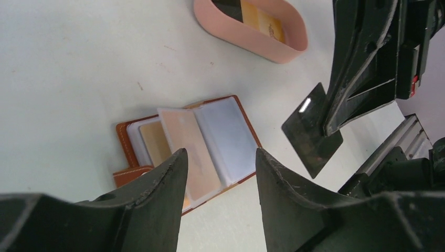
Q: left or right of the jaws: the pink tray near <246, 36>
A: Right.
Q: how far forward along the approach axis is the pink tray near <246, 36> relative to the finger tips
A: 21.1 cm.
